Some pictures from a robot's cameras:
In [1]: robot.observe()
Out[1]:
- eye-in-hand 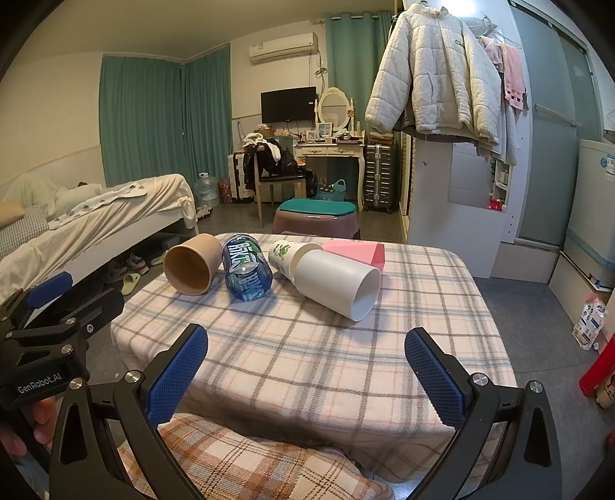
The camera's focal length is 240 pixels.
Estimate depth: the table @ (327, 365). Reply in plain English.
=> 234 millimetres from the camera.
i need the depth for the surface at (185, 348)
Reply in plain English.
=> That's 83 millimetres.
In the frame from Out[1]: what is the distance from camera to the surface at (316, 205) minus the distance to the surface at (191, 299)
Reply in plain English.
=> About 605 millimetres further away.
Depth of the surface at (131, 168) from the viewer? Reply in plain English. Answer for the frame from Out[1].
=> Roughly 2348 millimetres from the viewpoint.
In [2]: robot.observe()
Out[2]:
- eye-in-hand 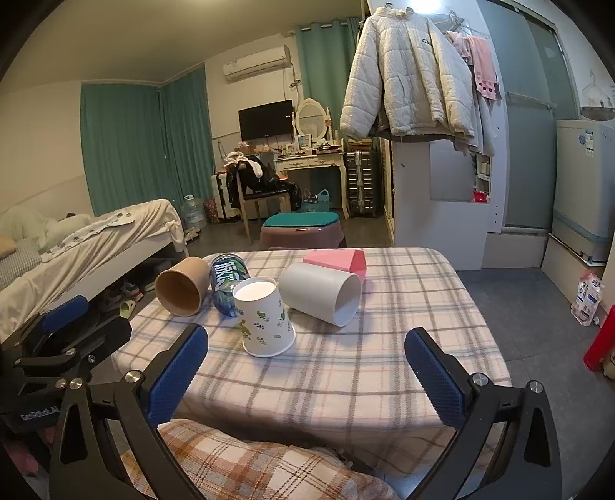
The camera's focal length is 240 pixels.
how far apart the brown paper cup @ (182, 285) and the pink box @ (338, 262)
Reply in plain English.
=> It's about 304 millimetres.
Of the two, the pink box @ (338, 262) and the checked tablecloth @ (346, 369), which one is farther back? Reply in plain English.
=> The pink box, it's more distant.
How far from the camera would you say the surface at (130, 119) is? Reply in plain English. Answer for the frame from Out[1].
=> About 2055 millimetres from the camera.
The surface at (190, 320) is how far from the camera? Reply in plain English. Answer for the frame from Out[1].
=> Roughly 301 millimetres from the viewpoint.
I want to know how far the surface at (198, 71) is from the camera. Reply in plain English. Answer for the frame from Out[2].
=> Looks like 2471 millimetres.
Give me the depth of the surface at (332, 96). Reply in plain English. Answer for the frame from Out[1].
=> Depth: 2258 millimetres.
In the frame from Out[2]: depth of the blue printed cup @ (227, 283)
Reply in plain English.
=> I'd say 323 millimetres.
